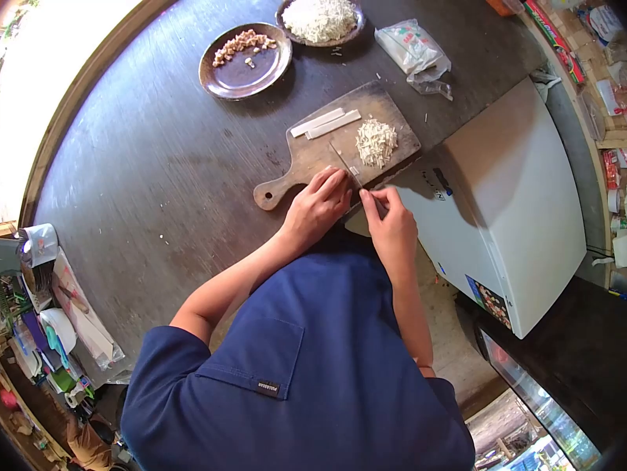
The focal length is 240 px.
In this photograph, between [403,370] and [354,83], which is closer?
[403,370]

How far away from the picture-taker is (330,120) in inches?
15.70

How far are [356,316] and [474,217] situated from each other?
1.701ft

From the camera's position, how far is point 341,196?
41.3 centimetres

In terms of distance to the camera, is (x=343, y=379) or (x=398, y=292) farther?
(x=398, y=292)

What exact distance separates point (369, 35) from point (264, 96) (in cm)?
26.8

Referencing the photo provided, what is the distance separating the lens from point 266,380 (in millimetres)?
197

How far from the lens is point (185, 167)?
43.7 cm

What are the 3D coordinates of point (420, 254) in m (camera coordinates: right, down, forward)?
(0.663, 0.125, 1.393)

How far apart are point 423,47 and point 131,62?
28.42 inches

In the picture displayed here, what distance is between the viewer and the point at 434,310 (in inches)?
58.73

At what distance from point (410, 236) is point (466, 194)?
354mm

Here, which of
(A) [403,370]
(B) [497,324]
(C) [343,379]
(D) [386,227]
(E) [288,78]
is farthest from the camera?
(B) [497,324]

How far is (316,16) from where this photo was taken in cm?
33.3

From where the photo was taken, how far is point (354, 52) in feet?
1.265

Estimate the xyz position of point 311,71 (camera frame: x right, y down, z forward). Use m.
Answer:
(-0.004, -0.322, 0.396)

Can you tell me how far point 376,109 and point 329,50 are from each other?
6.47 inches

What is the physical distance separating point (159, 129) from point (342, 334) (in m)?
0.542

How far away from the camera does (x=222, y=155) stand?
43.2cm

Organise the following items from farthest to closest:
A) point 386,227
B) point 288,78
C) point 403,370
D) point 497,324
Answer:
point 497,324
point 288,78
point 386,227
point 403,370

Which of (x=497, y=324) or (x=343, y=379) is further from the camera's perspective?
(x=497, y=324)

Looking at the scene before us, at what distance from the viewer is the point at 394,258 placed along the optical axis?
1.133ft

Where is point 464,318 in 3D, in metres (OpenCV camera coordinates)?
(1.036, 0.580, 1.351)
